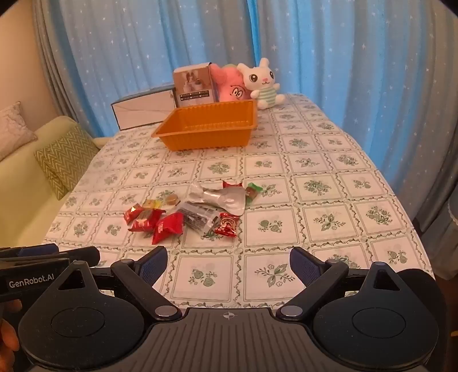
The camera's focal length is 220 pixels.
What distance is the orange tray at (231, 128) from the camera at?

48.0 cm or so.

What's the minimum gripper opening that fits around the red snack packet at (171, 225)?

It's about 3.0 cm across.

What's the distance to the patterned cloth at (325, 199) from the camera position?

About 36.9 cm from the camera.

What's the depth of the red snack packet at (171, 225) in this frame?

Estimated at 33.5 cm.

